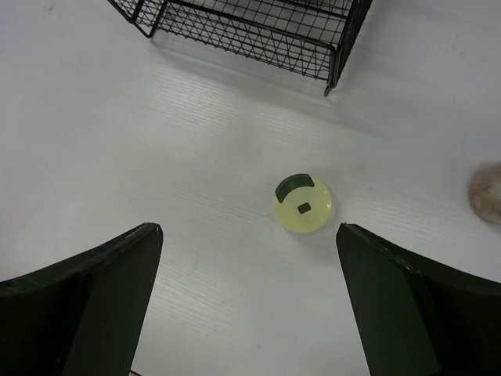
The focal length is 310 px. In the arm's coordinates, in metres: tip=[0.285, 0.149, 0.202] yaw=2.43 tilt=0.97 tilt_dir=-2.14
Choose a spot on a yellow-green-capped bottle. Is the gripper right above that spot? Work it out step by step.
Yellow-green-capped bottle: pixel (304, 205)
Where the gripper would land: (288, 222)
Gap right in the image ≈ 0.022 m
Gap up in the image ≈ 0.015 m
Image right, in the arm's axes = (cos(yaw), sin(yaw)) = (cos(2.43), sin(2.43)) = (-0.757, 0.653)
Image up, in the arm's axes = (-sin(yaw), cos(yaw)) = (-0.653, -0.757)
Move = gap right × image right + gap up × image up = 0.022 × (-0.757, 0.653) + 0.015 × (-0.653, -0.757) = (-0.026, 0.003) m
New position = tip + move = (0.285, 0.149) + (-0.026, 0.003) = (0.259, 0.152) m
Distance to move = √((-0.026)² + 0.003²) = 0.026 m
Lined up (within 0.02 m)? 0.026 ≥ 0.02, so no
